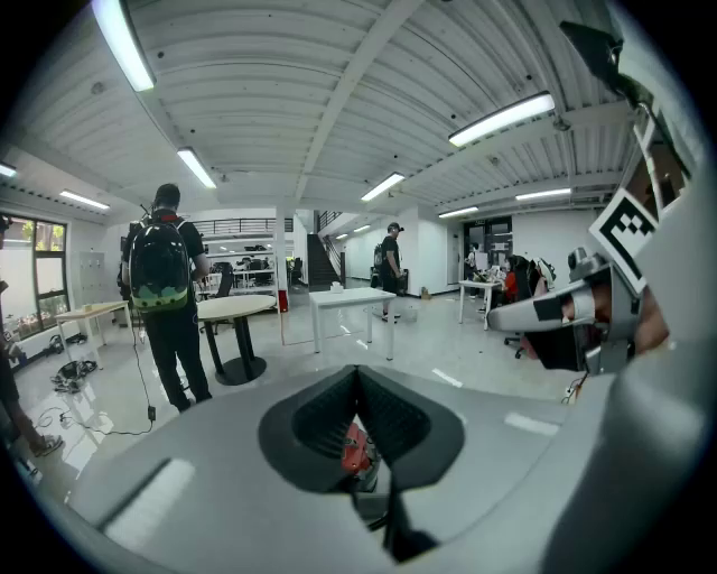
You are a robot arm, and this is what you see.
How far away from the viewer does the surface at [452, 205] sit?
410 centimetres

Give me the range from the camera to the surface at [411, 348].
195 centimetres

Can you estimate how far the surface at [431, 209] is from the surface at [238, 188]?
506 centimetres

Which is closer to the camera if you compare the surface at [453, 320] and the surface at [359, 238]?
the surface at [453, 320]

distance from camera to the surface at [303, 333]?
241 centimetres

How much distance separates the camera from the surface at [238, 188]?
274 centimetres

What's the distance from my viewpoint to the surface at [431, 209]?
463 centimetres

